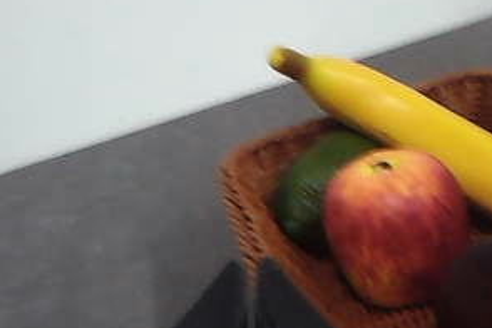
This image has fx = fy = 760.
> what is distance of the apple at (394, 215) to the camera
A. 21.3 inches B. 13.6 inches
B
> How wide does the apple at (394, 215) measure?
A. 2.6 inches B. 1.6 inches
A
> From the camera, how far is the green fruit at (300, 189)?
A. 16.4 inches B. 35.8 inches
A
